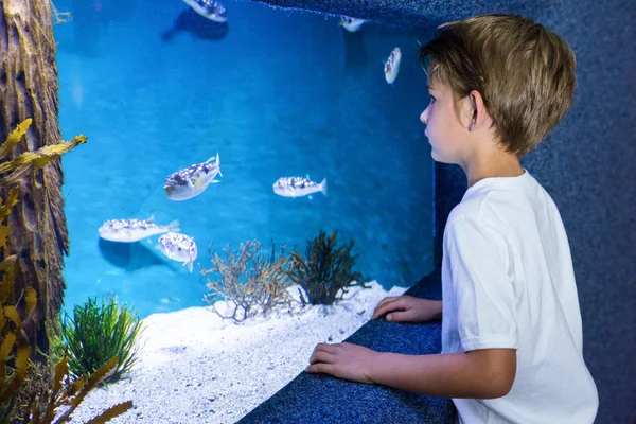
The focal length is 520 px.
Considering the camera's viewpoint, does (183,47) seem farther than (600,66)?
No

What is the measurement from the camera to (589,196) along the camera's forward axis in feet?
9.96

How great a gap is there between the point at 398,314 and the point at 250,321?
965mm

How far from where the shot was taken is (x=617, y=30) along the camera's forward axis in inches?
123

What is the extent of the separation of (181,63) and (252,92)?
0.83m

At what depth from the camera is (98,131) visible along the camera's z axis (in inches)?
87.0

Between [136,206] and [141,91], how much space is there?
0.53 m

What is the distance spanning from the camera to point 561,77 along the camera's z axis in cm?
151

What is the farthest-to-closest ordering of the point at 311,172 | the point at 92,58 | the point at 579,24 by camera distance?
the point at 311,172 > the point at 579,24 > the point at 92,58

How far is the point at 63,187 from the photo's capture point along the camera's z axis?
2.03 m

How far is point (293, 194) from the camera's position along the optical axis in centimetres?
424

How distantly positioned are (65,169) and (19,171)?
2.48ft

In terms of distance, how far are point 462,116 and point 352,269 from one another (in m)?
3.50

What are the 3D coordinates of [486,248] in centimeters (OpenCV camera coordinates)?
(42, 9, 130)

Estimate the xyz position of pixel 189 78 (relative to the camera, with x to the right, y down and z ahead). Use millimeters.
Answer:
(-627, -648, 2545)

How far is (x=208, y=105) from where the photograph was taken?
2811 mm

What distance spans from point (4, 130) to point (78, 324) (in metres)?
0.83

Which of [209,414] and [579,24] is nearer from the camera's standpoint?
[209,414]

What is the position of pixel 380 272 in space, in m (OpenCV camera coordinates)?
(0.58, 0.57, 4.85)

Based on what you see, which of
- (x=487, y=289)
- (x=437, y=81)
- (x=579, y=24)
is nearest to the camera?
(x=487, y=289)

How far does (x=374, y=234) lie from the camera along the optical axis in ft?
16.4

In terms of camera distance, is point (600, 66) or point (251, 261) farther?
point (251, 261)

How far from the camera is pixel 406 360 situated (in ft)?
4.84
